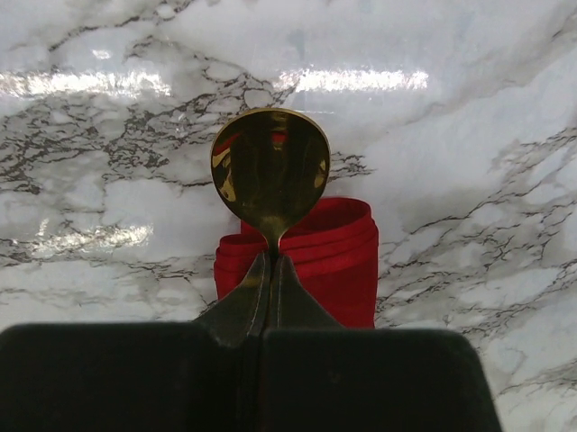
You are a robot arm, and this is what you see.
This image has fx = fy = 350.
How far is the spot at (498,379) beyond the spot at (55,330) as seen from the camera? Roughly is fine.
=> 9in
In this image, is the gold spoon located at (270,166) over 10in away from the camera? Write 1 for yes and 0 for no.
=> 0
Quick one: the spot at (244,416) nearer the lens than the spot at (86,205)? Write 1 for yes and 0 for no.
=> 1
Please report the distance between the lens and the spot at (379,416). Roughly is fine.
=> 1in
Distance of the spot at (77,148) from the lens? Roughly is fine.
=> 6in
